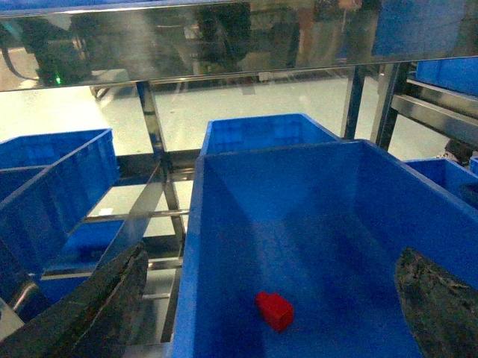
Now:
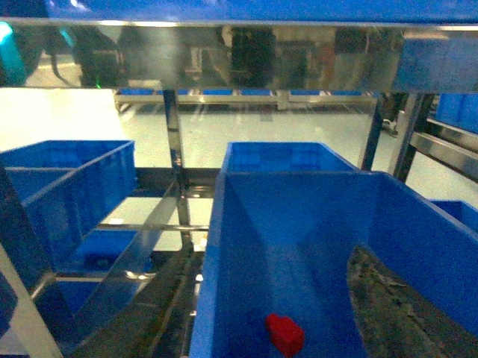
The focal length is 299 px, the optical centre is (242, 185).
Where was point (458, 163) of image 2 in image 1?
[439, 124]
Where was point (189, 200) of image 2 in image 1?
[175, 183]
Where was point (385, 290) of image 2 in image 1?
on the gripper
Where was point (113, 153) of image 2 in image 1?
[90, 144]
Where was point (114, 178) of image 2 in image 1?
[94, 170]
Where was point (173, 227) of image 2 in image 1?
[161, 213]
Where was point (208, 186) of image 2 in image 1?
[193, 168]
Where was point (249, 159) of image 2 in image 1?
[231, 137]
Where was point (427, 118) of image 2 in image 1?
[407, 79]
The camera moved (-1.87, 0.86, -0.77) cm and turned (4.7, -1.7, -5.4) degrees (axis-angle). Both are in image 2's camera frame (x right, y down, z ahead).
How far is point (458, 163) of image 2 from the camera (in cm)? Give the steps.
Same point in image 1: (439, 124)
Lens distortion: small
Corrected for the turn = (439, 124) rotated by (-4.7, 1.7, 5.4) degrees = (454, 167)
Parallax in x = 454 - 458 = -4 px, too small to triangulate
Estimated depth ~ 74.9 cm
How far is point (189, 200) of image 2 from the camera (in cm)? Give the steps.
Same point in image 1: (175, 183)
Lens distortion: small
Corrected for the turn = (175, 183) rotated by (-4.7, 1.7, 5.4) degrees = (183, 202)
Parallax in x = 183 - 189 = -6 px, too small to triangulate
Estimated depth ~ 110.5 cm
